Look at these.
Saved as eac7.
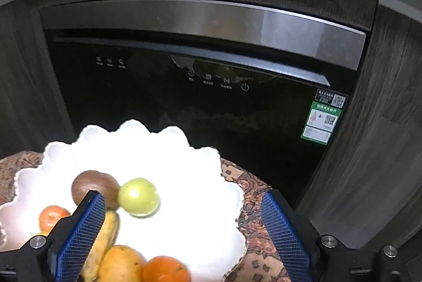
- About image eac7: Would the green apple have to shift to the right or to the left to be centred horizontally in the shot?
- Right.
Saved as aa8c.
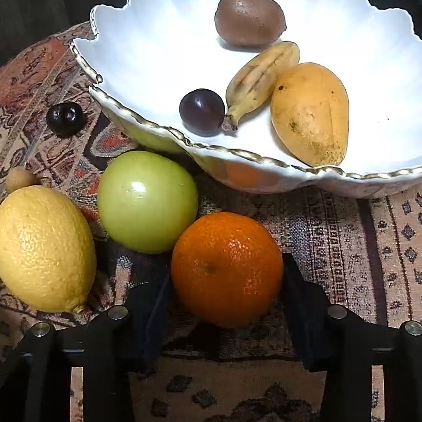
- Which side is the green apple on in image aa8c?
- Left.
